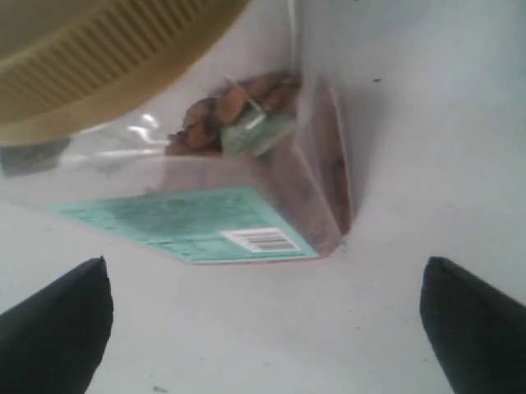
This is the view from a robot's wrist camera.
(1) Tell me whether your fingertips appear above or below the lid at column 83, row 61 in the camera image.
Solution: Below.
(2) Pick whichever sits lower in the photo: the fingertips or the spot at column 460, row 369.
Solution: The spot at column 460, row 369.
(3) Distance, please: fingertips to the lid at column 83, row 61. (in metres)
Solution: 0.081 m.
